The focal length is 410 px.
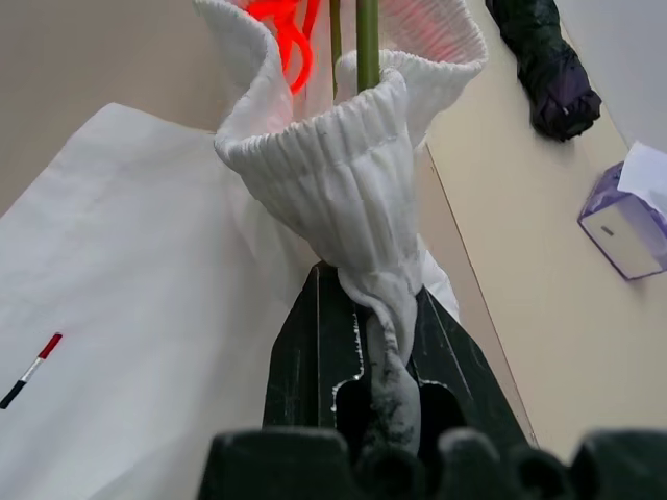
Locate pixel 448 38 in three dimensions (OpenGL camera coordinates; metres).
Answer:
(0.031, 0.054, -0.105)

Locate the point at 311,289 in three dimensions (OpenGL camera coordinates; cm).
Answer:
(-0.3, -0.7, -7.0)

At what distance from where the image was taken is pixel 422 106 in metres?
0.084

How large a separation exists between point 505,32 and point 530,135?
0.155 metres

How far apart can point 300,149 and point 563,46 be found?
566 mm

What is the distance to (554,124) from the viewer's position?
47.3 centimetres

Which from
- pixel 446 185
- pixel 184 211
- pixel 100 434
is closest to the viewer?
pixel 100 434

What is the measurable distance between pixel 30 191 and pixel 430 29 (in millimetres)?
209

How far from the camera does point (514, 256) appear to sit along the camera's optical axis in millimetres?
378

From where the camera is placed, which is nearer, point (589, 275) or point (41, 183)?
point (41, 183)

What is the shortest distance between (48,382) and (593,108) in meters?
0.558

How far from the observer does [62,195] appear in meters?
0.216

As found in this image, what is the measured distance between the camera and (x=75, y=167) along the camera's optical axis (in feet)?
0.739

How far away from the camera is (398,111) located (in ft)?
0.197

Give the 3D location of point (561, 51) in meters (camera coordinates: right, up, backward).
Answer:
(0.276, 0.234, -0.484)

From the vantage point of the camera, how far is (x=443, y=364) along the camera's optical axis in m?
0.061

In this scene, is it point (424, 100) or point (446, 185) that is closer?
point (424, 100)

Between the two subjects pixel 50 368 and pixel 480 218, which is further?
pixel 480 218

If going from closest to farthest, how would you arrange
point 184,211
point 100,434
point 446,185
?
point 100,434 < point 184,211 < point 446,185

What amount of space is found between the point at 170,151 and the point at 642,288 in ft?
1.698

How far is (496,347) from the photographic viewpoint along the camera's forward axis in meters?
0.325

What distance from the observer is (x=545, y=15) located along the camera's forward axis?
0.505 meters

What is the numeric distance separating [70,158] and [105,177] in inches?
0.80
